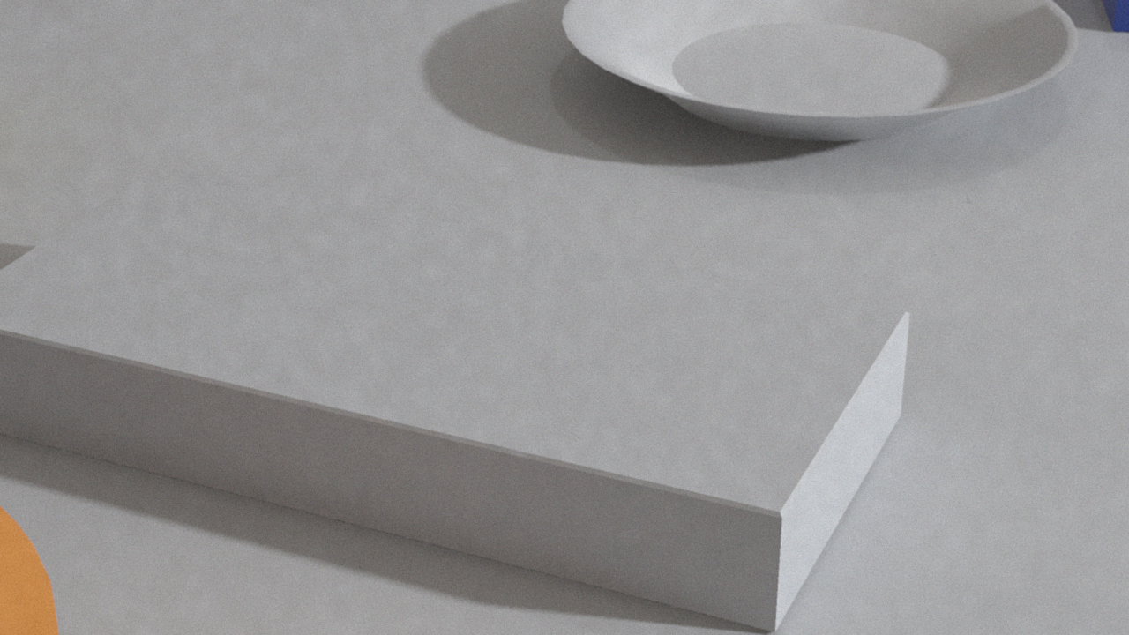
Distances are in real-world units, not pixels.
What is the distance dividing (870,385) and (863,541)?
0.035 m

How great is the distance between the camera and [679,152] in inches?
25.01

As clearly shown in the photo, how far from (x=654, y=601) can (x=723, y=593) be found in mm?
17

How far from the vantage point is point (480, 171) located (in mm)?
622

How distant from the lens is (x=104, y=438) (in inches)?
18.50

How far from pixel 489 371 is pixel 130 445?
8.6 centimetres

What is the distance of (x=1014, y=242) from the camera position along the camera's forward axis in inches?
22.77

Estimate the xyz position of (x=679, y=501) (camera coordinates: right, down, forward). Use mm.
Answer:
(23, 37, 411)

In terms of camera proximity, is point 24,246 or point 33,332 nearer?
point 33,332

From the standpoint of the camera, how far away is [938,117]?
63.9 centimetres

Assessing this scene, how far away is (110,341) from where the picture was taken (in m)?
0.464

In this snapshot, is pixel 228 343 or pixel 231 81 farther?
pixel 231 81

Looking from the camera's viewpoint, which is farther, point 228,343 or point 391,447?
point 228,343

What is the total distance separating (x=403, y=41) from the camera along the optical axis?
72.2cm

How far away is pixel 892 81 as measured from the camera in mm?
678

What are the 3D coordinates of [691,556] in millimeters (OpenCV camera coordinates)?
(26, 49, 416)

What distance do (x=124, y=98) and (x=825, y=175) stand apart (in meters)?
0.232

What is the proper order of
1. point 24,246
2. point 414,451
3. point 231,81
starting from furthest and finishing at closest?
1. point 231,81
2. point 24,246
3. point 414,451

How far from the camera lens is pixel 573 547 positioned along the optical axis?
42.7 cm

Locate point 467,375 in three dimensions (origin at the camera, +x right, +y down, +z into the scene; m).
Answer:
(-0.021, 0.013, 0.451)

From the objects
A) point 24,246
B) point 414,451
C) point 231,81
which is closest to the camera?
point 414,451

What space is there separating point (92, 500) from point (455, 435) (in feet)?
0.296

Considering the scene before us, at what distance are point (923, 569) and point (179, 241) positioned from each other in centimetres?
20.2
